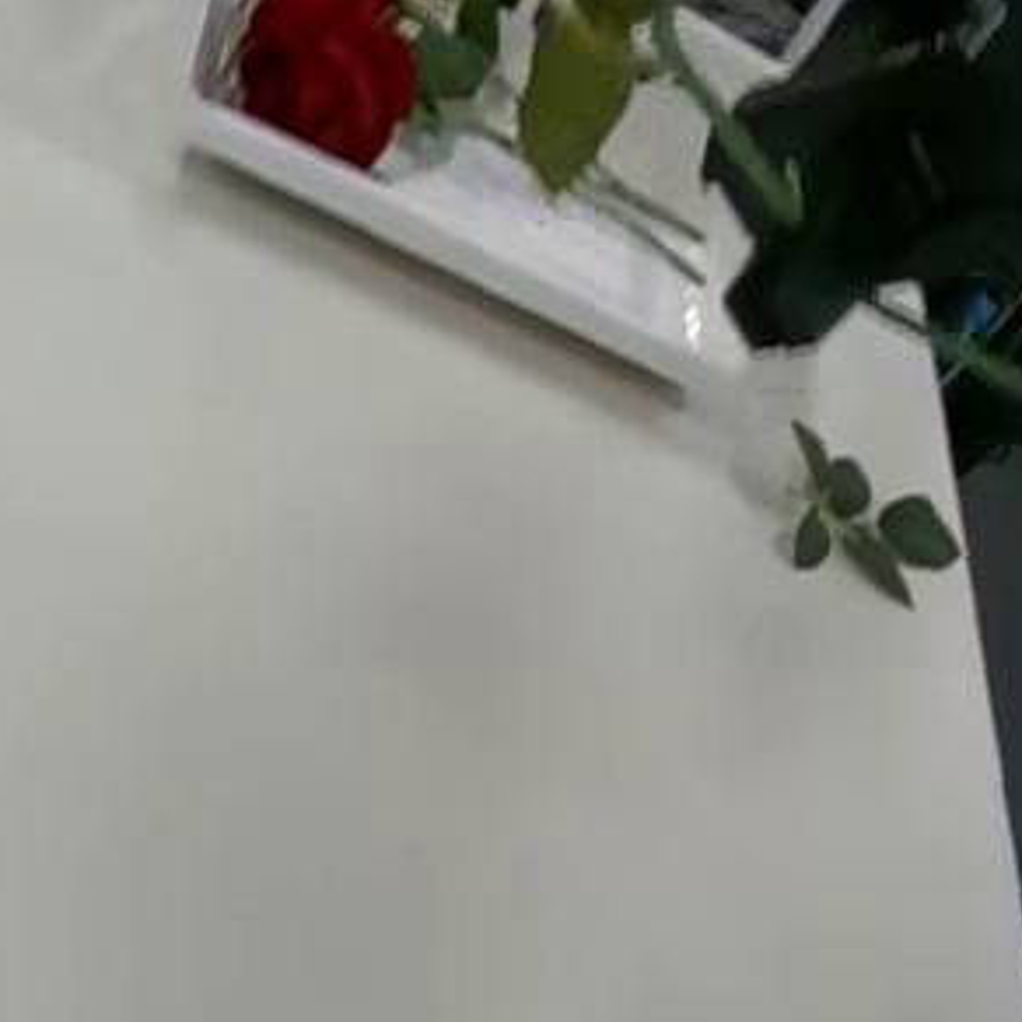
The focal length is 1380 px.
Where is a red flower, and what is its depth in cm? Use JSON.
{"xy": [327, 50], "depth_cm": 69.9}
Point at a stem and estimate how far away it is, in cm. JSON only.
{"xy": [782, 197], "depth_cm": 37.6}
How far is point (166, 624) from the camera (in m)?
0.516
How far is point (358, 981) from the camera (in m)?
0.457
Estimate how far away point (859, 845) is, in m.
0.619
